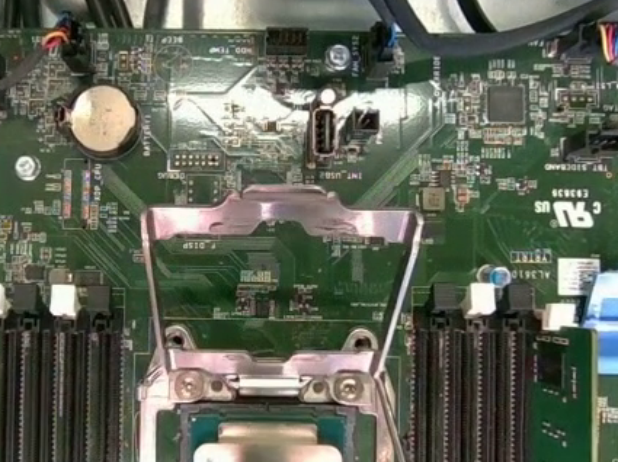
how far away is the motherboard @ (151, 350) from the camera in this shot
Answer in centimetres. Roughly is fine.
The motherboard @ (151, 350) appears at a camera distance of 17 cm.

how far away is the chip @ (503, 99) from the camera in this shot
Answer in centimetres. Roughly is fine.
The chip @ (503, 99) appears at a camera distance of 18 cm.

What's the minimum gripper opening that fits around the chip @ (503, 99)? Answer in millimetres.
The estimated width of the chip @ (503, 99) is 11 mm.

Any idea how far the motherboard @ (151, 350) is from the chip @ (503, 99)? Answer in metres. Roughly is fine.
The Euclidean distance from the motherboard @ (151, 350) to the chip @ (503, 99) measures 0.13 m.

